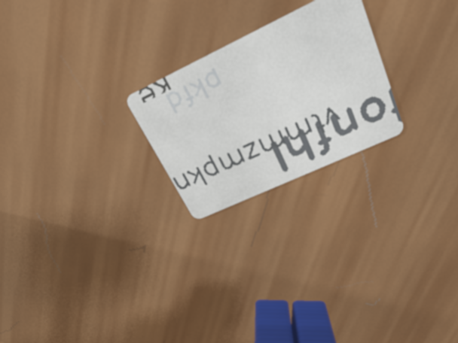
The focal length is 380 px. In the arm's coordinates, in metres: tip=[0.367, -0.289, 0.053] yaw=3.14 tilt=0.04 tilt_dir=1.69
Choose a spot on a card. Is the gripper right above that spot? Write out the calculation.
Card: at (270, 106)
Where the gripper would land: (276, 228)
Error right in the picture: about -0.003 m
Error up in the picture: about 0.049 m
Picture right, in the arm's axes = (cos(yaw), sin(yaw)) = (cos(3.14), sin(3.14)) = (-1.000, 0.002)
Picture up, in the arm's axes = (-sin(yaw), cos(yaw)) = (-0.002, -1.000)
Move = error right * picture right + error up * picture up = -0.003 * (-1.000, 0.002) + 0.049 * (-0.002, -1.000) = (0.003, -0.049) m
Target = tip + move = (0.367, -0.289) + (0.003, -0.049) = (0.370, -0.338) m
Distance to move = sqrt(0.003^2 + (-0.049)^2) = 0.049 m
Lined up (within 0.02 m)? 0.049 >= 0.02, so no
